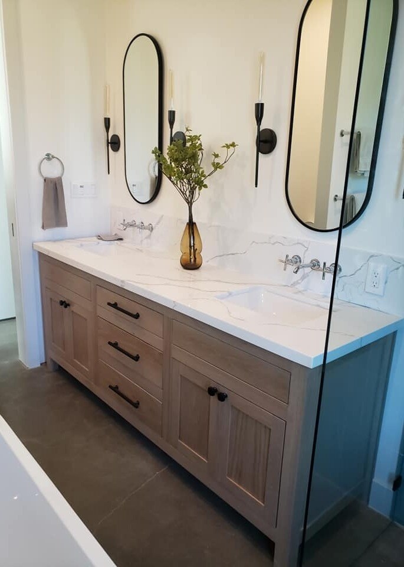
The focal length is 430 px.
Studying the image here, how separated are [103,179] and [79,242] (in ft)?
1.72

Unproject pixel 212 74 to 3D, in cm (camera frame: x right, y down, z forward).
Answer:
(5, -108, 224)

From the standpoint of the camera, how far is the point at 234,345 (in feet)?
5.17

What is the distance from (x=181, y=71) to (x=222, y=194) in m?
0.76

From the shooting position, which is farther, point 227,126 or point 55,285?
point 55,285

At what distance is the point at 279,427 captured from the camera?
145 centimetres

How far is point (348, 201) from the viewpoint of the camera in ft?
5.61

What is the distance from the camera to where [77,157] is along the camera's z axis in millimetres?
2955

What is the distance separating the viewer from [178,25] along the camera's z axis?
2.39 m

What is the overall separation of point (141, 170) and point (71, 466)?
179 cm

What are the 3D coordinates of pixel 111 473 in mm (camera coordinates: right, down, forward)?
(-427, 896, 2045)

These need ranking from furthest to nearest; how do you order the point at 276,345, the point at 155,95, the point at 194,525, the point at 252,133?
the point at 155,95 > the point at 252,133 > the point at 194,525 > the point at 276,345

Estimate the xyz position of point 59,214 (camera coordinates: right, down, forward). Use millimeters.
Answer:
(-946, -459, 2867)

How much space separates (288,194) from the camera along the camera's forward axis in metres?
1.99

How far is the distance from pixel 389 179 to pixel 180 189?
3.48ft

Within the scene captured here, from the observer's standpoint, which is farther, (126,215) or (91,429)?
(126,215)

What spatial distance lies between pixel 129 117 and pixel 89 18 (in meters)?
0.68

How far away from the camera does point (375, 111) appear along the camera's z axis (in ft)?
5.22

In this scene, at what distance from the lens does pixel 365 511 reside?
1850 millimetres

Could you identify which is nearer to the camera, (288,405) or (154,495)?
(288,405)

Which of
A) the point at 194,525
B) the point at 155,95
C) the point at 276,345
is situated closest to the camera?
the point at 276,345

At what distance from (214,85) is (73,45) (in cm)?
115

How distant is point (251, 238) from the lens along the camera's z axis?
7.20ft
